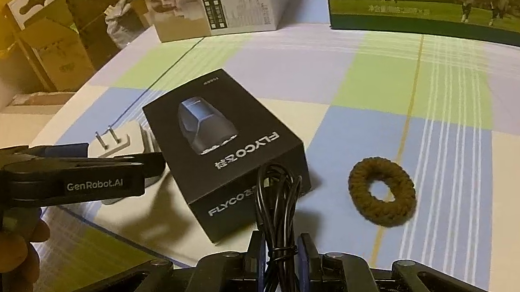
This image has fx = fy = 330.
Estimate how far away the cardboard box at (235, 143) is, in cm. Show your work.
Actual size ≈ 7.6 cm
Edge pixels: (173, 176), (279, 120)
Size in pixels = sqrt((279 - 173)^2 + (176 - 120)^2) = 120 px
Depth = focal length * actual size / size in pixels = 330 * 7.6 / 120 = 20.9 cm
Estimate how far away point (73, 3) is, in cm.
77.6
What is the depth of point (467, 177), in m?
0.209
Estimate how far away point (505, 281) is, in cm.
15.3
